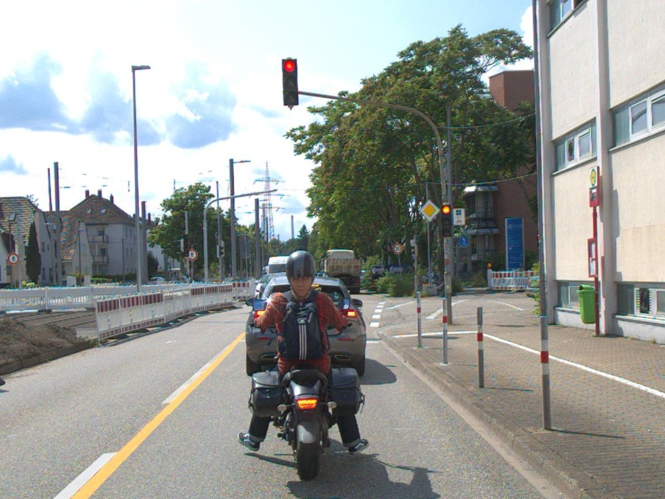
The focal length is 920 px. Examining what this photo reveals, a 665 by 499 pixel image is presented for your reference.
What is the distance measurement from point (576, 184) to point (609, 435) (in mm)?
13581

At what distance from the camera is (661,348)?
14.8 meters

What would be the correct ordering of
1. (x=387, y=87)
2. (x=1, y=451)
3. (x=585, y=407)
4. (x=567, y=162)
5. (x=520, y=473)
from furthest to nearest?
(x=387, y=87) > (x=567, y=162) > (x=585, y=407) > (x=1, y=451) > (x=520, y=473)

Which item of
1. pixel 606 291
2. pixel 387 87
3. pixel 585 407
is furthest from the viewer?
pixel 387 87

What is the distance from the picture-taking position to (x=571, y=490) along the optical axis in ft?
20.6

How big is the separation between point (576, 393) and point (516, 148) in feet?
144

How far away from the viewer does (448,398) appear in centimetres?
1115

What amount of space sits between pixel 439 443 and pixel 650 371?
16.2 ft

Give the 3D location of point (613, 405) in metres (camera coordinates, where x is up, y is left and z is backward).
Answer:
(-1.51, -2.84, -9.23)

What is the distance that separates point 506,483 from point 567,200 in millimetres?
15326

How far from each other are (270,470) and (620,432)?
125 inches

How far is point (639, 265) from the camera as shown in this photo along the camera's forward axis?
658 inches

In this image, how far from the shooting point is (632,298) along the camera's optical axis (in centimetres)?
1801

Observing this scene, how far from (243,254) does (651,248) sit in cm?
4133

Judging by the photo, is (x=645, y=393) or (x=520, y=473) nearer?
(x=520, y=473)

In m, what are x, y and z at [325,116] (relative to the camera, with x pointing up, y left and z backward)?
(10.84, 0.56, -78.80)

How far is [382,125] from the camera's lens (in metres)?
54.7

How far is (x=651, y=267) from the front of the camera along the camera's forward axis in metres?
16.1

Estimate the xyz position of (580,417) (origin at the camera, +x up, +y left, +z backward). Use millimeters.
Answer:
(-1495, -2313, -8516)

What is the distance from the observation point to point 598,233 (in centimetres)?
1889

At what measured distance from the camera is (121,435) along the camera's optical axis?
8.58 meters

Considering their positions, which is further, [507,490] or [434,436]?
[434,436]

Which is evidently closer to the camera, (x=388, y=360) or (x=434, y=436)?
(x=434, y=436)
